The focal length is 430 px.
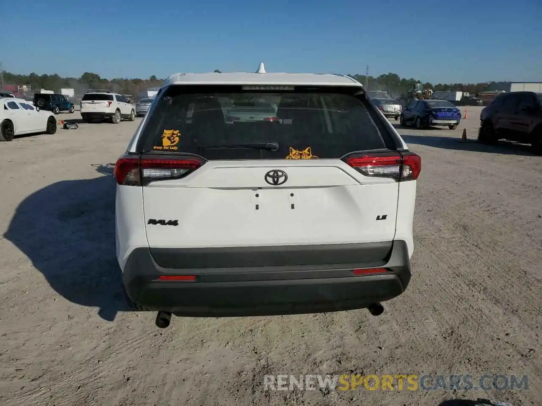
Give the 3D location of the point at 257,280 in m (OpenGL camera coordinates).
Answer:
(-0.08, -0.47, -2.59)

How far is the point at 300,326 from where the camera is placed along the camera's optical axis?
3471mm

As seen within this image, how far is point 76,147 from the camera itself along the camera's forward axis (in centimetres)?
1453

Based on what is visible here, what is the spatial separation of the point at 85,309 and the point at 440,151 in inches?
515

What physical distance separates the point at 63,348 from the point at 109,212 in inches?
138

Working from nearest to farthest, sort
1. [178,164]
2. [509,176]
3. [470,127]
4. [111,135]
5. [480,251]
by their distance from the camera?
[178,164] < [480,251] < [509,176] < [111,135] < [470,127]

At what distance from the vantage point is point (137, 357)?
3.06 meters

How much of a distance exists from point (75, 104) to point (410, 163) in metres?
62.2

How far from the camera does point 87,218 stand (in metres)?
6.09

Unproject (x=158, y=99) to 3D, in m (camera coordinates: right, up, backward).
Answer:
(-0.76, 0.70, -2.89)

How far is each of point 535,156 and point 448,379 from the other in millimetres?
12455

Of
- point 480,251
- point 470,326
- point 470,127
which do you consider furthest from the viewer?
point 470,127

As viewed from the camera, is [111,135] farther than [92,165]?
Yes

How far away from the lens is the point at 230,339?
3.29m

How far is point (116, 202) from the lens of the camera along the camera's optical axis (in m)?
2.77

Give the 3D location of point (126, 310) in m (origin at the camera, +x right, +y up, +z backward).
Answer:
(-1.25, -0.93, -3.71)

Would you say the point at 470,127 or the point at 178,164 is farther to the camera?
the point at 470,127

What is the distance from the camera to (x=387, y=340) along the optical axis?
327 centimetres

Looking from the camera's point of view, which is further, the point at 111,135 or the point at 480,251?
the point at 111,135

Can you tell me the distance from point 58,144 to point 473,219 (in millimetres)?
14410

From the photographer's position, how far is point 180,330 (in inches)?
135

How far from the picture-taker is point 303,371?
9.57ft

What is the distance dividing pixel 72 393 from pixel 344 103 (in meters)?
2.61
